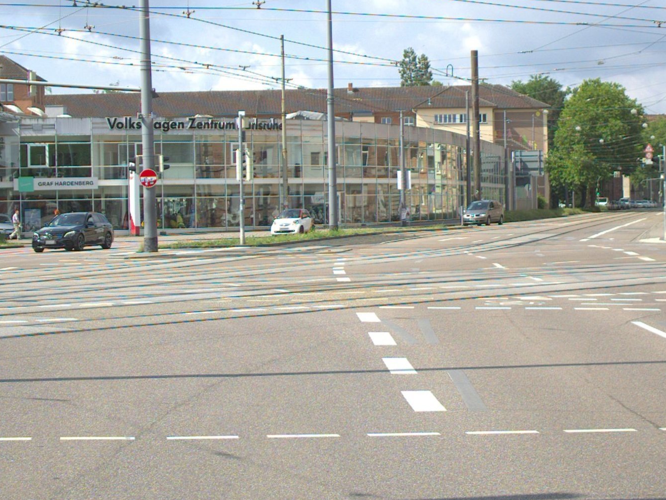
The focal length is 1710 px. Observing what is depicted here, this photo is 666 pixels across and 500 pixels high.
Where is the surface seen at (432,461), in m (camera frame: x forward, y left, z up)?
(10.78, -0.62, -1.32)

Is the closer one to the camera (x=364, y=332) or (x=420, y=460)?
(x=420, y=460)

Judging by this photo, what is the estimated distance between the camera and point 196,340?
64.6ft

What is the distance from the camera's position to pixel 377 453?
36.6 ft

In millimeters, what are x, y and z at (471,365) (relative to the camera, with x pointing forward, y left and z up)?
(17113, -1383, -1150)

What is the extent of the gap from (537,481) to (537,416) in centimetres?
316

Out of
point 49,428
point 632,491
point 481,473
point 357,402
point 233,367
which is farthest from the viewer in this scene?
point 233,367

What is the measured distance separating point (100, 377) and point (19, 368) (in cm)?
123

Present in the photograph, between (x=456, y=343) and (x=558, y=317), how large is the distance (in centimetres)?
392

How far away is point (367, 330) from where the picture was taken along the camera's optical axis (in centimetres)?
2084

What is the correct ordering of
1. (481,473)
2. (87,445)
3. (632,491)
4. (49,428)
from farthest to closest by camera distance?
1. (49,428)
2. (87,445)
3. (481,473)
4. (632,491)

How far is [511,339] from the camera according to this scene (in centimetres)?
2000

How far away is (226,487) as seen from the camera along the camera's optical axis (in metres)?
9.58

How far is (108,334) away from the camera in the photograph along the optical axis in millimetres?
20339

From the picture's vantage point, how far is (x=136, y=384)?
1536cm

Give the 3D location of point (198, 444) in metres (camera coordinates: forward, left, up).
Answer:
(11.48, 0.91, -1.30)

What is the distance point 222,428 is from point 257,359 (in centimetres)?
518

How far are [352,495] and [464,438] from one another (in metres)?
2.53

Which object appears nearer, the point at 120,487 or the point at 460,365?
the point at 120,487

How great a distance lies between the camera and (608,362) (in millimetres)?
17560

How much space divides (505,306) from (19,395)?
11.9 m

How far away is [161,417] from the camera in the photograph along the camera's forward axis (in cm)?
1322

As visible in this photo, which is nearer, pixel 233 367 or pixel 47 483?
pixel 47 483
